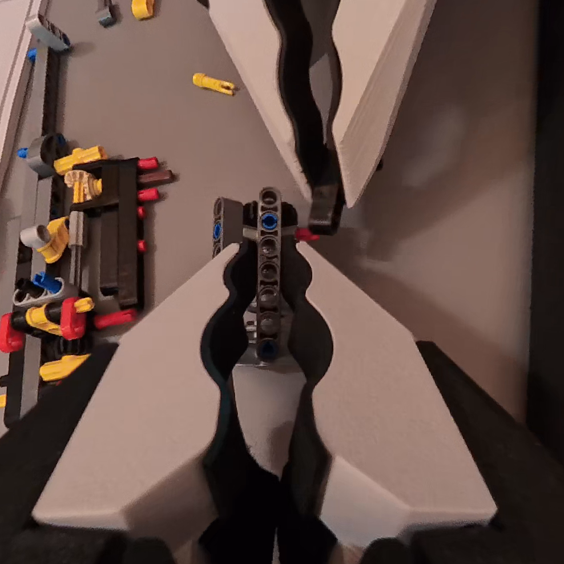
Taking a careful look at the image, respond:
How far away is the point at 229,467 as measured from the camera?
72 mm

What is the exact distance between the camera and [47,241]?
185mm

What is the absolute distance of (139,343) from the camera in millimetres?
94

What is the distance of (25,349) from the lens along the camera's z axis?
7.11 inches

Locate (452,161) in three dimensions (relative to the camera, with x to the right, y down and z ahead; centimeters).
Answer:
(6.4, -4.5, 17.7)

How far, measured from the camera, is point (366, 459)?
0.232 ft

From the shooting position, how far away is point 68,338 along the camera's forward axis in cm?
15.8

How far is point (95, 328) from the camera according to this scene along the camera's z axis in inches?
7.04

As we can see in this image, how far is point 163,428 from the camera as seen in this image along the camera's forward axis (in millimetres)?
76

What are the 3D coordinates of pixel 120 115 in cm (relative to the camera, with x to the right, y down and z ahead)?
(-7.9, -8.0, 22.5)

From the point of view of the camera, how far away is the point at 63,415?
0.255ft
